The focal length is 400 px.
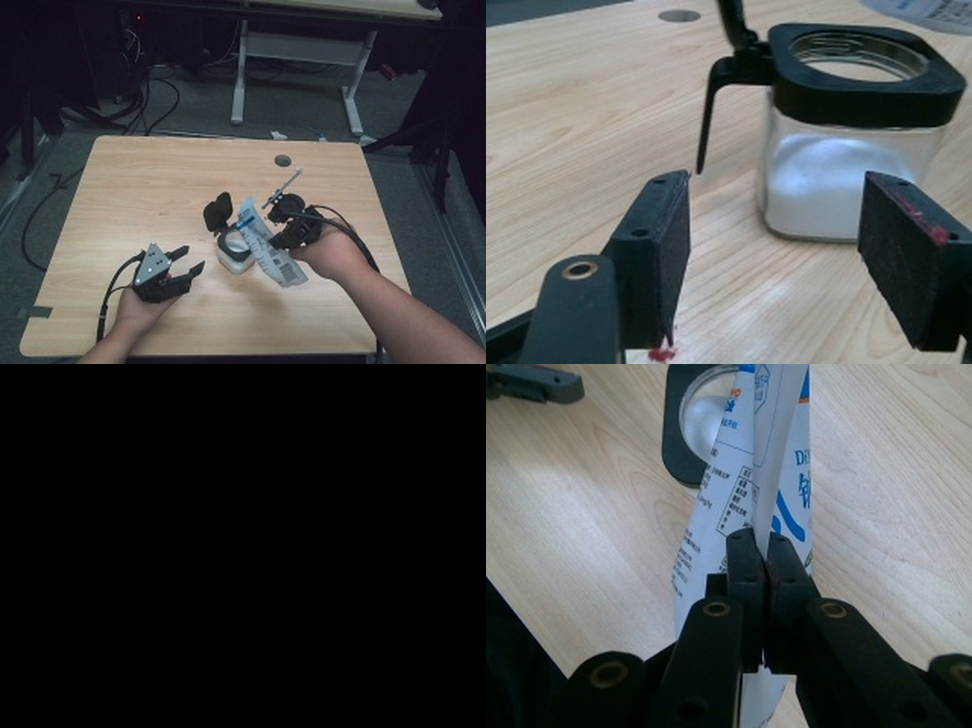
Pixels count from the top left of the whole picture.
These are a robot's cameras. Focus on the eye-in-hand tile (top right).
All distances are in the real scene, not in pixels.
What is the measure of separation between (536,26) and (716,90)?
33.9cm

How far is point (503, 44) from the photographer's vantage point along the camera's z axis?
1.228ft

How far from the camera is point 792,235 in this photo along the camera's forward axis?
18.8 cm

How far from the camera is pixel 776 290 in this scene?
16.9cm

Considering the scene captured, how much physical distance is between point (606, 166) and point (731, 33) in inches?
4.73

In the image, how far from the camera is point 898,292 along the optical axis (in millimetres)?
82

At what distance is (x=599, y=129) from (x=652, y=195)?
0.191m

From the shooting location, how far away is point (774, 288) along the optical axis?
0.557 ft

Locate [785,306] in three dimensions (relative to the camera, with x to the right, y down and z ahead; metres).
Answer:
(0.023, 0.051, 0.162)

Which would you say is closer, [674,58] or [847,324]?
[847,324]

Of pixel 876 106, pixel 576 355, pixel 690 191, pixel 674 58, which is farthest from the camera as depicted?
pixel 674 58

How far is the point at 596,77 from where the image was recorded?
0.325m

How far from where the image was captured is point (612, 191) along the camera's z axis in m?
0.215

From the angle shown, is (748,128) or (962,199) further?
(748,128)

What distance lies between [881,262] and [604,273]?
0.198ft

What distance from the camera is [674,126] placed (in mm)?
270

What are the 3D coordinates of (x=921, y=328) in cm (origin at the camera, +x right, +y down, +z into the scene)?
(3.6, 2.8, 7.4)
